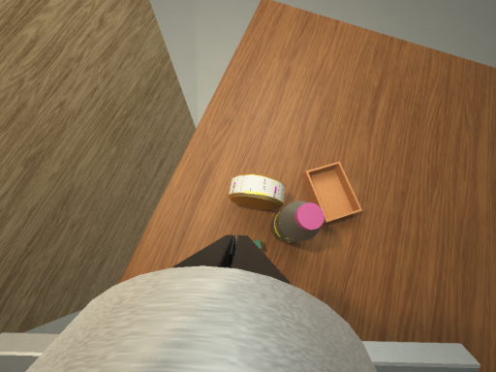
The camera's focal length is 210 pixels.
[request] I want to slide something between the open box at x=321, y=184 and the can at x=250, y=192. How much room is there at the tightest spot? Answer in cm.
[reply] 5
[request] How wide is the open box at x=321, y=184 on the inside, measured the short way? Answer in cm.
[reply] 6
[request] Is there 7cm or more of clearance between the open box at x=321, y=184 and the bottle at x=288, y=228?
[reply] No.
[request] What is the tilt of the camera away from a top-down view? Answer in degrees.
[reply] 17
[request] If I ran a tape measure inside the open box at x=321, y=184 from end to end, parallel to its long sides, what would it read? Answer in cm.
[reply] 8
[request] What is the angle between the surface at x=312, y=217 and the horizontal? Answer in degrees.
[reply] 0
